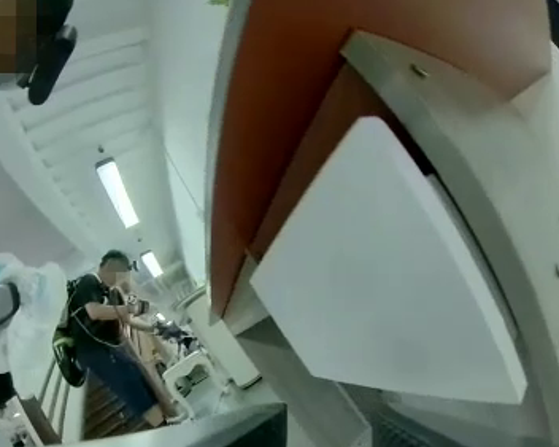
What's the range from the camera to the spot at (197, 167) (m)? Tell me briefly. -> Roughly 1.70 m from the viewpoint.
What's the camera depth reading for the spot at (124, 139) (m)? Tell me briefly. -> 2.34 m.
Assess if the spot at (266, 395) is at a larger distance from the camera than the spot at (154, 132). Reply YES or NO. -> NO
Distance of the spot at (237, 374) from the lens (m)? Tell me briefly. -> Roughly 1.43 m.
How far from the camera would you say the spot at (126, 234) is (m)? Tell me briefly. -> 3.42 m from the camera.
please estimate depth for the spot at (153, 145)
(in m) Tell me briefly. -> The camera is 2.58 m from the spot at (153, 145).
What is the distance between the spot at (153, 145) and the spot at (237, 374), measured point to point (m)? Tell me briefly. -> Estimated: 2.44 m.
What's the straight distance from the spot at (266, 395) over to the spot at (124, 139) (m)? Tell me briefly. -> Roughly 2.65 m.
